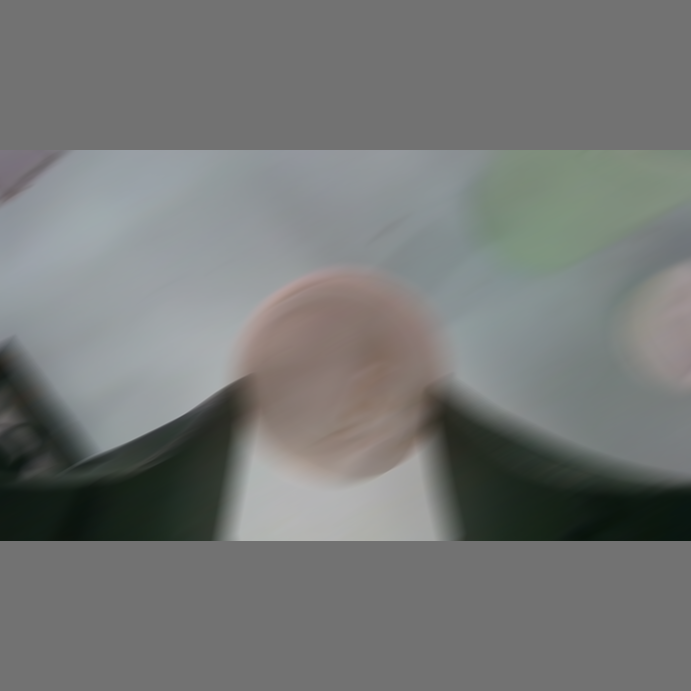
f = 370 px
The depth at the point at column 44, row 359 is 12.3 inches.
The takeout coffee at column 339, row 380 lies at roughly 5.8 inches from the camera.
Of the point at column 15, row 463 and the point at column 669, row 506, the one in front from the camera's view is the point at column 669, row 506.
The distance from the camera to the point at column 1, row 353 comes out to 12.5 inches.
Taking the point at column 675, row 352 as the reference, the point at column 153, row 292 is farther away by 2.5 inches.
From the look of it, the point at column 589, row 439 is 11.1 inches from the camera.
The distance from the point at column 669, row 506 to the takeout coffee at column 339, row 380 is 4.4 inches.
